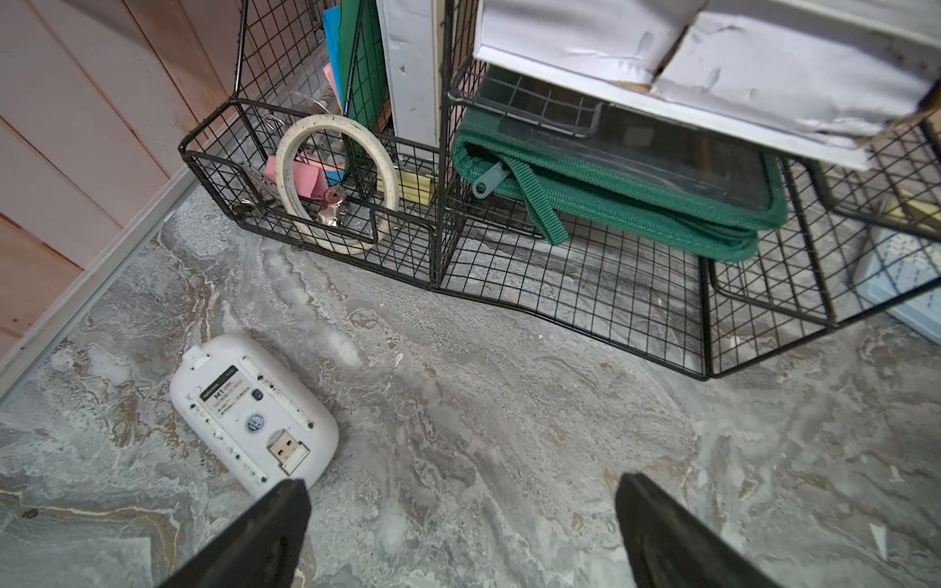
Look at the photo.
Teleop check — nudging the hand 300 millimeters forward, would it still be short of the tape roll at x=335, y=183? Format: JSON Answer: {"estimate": false}
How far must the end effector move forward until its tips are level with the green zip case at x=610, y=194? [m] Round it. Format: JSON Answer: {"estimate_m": 0.11}
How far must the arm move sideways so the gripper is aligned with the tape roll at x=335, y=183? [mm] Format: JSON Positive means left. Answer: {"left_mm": 108}
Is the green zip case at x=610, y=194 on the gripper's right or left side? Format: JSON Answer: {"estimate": "right"}
